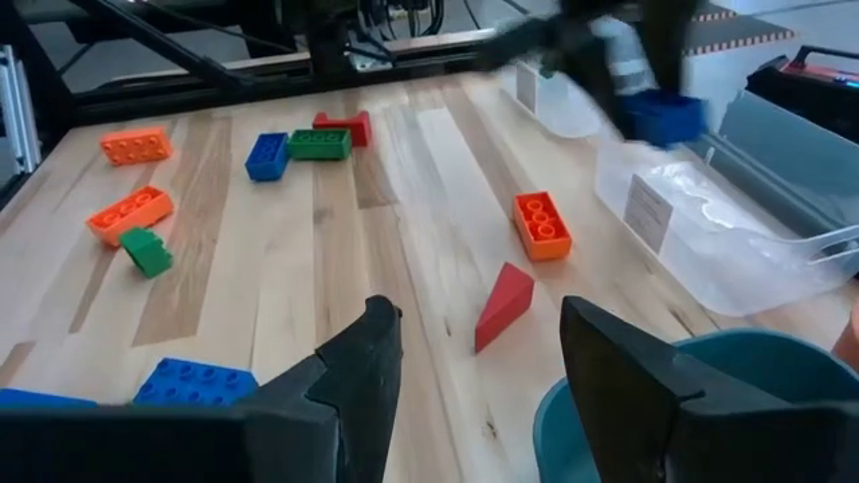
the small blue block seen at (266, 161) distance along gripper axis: 357 mm.
